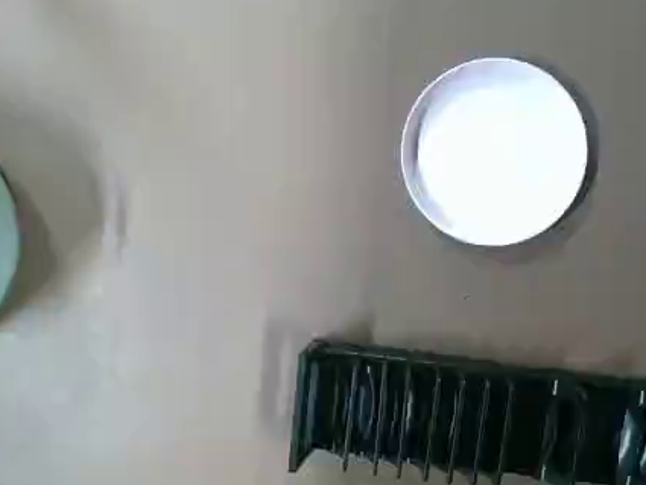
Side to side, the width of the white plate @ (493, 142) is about 188 mm.
